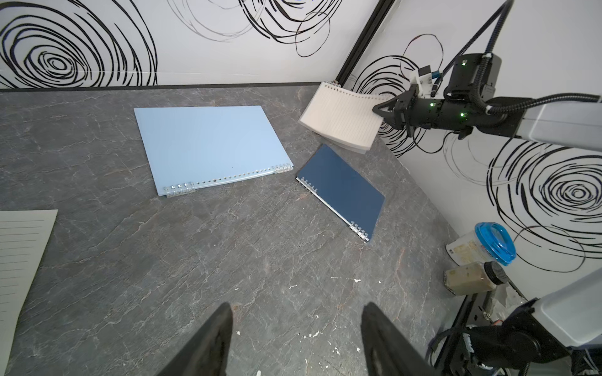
the lined page located at x=339, y=115 breadth (inches)	8.1
the notebook located at x=208, y=146 span (inches)	10.2
farther of the lined page located at x=339, y=115 and the notebook located at x=208, y=146	lined page
